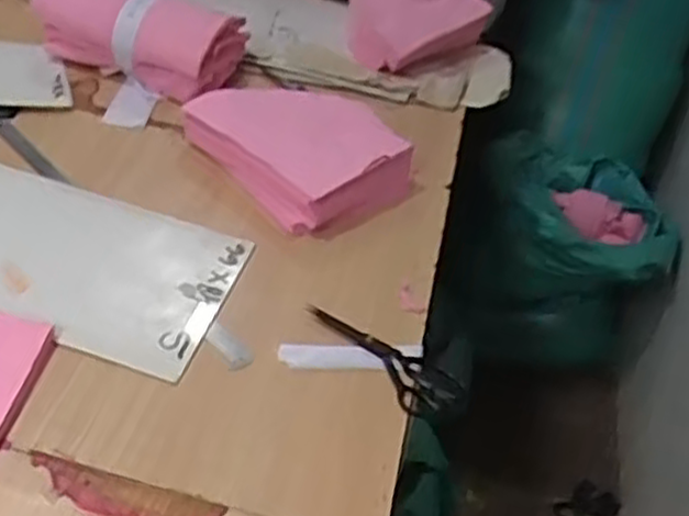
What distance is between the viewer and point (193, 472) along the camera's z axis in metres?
0.77

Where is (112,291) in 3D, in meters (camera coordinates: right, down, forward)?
(-0.280, 0.040, 0.971)

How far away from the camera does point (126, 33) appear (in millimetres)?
1248

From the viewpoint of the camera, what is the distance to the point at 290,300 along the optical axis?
3.170ft

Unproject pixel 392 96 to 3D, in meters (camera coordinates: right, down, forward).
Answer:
(0.080, -0.275, 1.432)

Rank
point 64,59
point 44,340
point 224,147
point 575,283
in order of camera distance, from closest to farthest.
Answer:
1. point 44,340
2. point 224,147
3. point 64,59
4. point 575,283

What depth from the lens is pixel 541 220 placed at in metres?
1.68

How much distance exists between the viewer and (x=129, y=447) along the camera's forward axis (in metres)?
0.79

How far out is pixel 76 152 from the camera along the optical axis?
1178 millimetres

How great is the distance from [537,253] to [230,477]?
1.09m

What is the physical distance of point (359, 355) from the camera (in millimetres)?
923

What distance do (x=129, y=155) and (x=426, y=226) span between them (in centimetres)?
42.8

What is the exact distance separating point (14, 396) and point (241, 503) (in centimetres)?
25.5

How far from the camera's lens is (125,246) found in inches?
39.68

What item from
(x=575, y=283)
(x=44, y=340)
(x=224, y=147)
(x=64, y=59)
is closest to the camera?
(x=44, y=340)

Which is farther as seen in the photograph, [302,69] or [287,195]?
[302,69]

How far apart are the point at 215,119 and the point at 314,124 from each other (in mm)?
146

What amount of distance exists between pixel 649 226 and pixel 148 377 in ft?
4.75

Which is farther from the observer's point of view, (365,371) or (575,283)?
(575,283)

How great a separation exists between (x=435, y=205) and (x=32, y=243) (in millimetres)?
547

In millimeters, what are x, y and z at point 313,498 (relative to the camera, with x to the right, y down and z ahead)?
(-29, 230, 771)

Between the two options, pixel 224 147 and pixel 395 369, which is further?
pixel 224 147

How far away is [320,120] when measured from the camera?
45.88 inches
